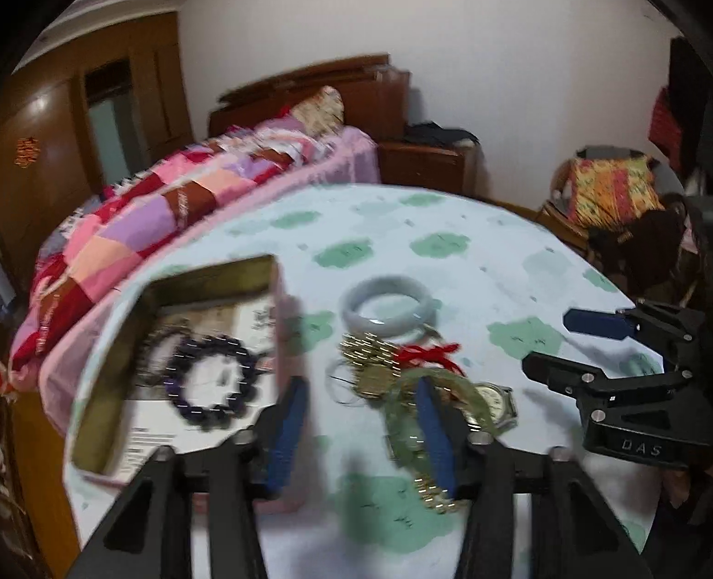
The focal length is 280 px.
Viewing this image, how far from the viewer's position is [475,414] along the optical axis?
5.00 inches

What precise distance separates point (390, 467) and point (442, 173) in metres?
1.537

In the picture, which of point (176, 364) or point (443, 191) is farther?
point (443, 191)

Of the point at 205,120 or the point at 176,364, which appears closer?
the point at 176,364

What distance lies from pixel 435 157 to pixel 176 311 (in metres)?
1.476

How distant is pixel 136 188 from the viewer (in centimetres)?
85.1

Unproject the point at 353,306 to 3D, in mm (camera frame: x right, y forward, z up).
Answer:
(-2, 236, -14)

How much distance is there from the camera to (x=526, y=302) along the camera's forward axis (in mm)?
222

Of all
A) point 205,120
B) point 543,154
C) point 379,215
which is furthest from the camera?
point 205,120

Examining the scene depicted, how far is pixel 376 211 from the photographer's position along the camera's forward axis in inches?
14.82

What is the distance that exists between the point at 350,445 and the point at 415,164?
5.155 ft

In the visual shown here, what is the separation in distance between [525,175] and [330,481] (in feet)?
6.310

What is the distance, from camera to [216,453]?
6.4 cm

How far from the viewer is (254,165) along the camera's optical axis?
3.585ft

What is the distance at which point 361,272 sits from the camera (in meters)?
0.278

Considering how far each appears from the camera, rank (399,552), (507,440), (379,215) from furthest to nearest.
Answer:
(379,215) > (507,440) > (399,552)

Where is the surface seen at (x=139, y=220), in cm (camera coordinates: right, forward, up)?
(-68.1, 67.9, 23.3)

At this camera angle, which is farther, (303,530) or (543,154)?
(543,154)

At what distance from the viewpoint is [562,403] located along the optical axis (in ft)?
0.465

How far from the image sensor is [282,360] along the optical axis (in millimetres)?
165

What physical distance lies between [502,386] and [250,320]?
205mm

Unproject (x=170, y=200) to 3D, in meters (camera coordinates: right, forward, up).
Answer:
(-0.623, 0.772, 0.311)

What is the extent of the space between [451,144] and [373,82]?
2.047 feet
